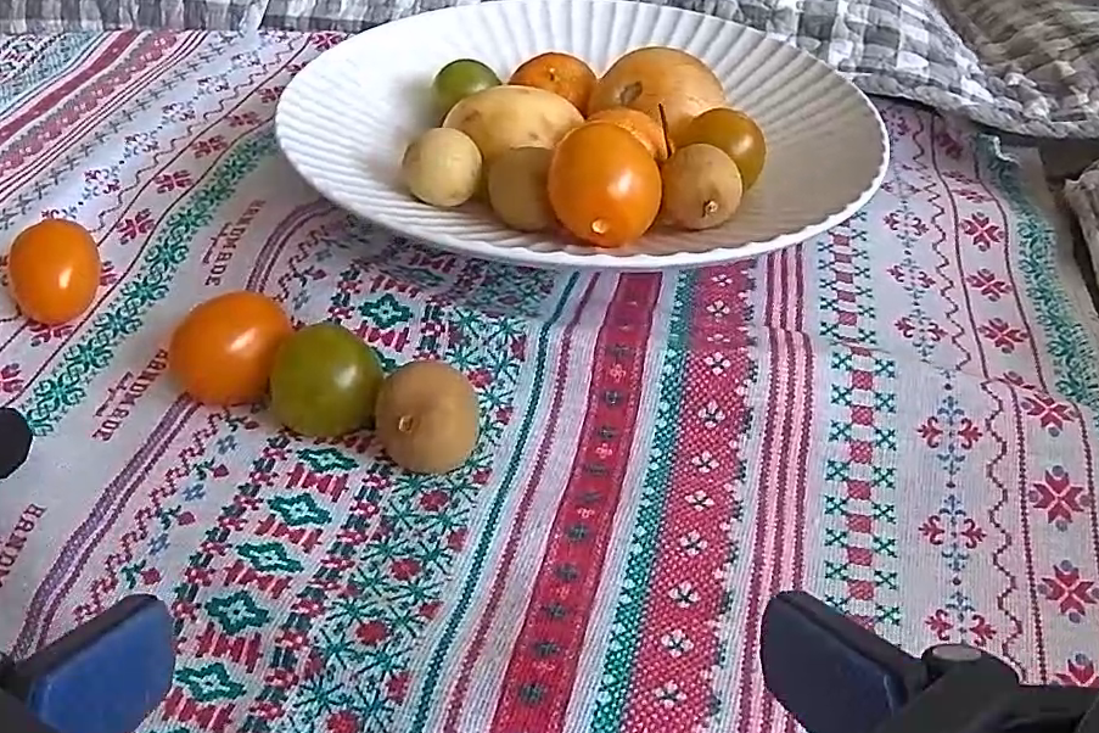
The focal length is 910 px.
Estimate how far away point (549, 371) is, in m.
0.248
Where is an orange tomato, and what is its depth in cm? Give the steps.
Pixel: (228, 340)
Opposite edges: (203, 402), (249, 292)
Span in pixels = √((249 - 203)² + (402 - 292)²) = 119 px
Real span ≈ 3.3 cm
Distance = focal length · real span / span in pixels = 910 · 3.3 / 119 = 25.2 cm
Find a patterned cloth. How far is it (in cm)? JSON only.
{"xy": [884, 417], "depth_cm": 22.7}
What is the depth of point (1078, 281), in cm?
28.1
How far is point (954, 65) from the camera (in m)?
0.346
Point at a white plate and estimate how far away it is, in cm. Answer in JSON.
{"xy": [355, 104], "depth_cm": 32.7}
